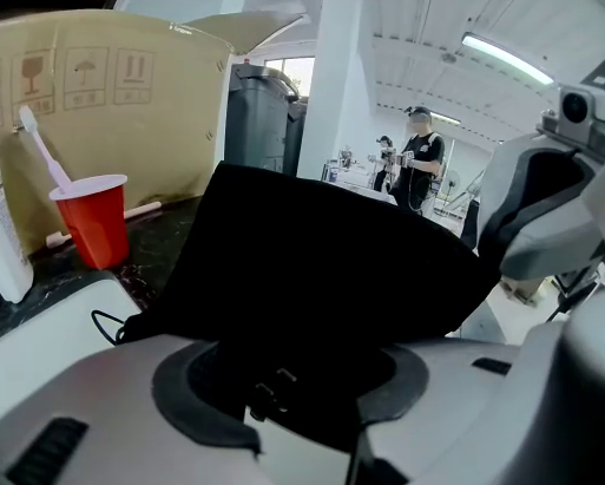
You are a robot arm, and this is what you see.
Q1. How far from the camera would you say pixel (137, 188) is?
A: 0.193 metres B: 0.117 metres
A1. A: 0.193 metres

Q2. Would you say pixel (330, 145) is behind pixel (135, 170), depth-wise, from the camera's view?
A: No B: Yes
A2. B: Yes

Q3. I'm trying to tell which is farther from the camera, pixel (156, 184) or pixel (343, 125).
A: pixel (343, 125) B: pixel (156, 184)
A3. A: pixel (343, 125)

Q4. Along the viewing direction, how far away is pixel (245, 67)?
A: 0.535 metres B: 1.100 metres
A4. A: 0.535 metres

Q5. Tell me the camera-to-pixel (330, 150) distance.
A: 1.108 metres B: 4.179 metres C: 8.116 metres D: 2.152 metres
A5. A: 1.108 metres

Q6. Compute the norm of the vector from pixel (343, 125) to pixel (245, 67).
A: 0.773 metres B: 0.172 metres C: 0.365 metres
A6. A: 0.773 metres

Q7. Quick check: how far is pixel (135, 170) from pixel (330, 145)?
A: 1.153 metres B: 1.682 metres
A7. A: 1.153 metres

